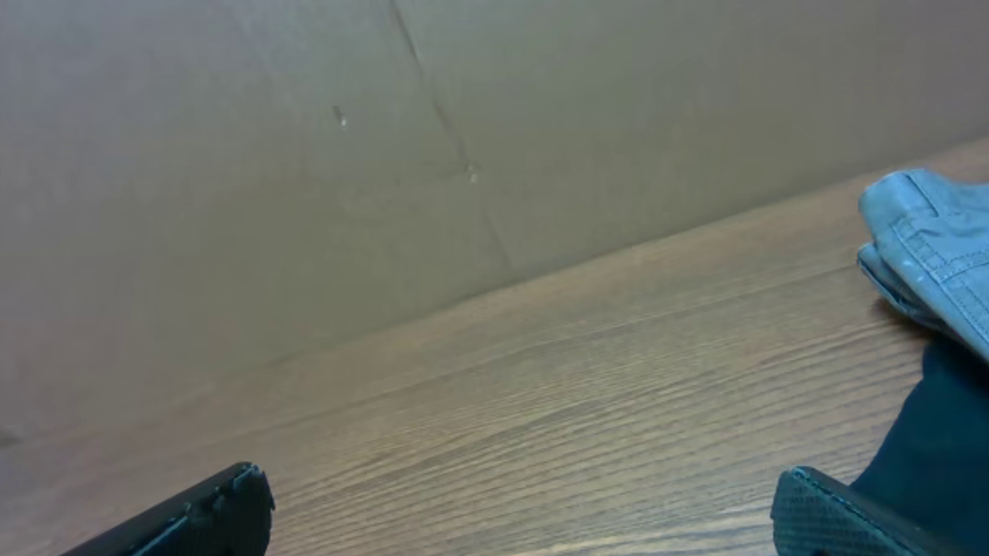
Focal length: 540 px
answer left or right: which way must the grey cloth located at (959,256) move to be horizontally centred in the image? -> Left.
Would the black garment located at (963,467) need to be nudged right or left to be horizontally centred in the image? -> Left.
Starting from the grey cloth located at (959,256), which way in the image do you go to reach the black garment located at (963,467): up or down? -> Down.
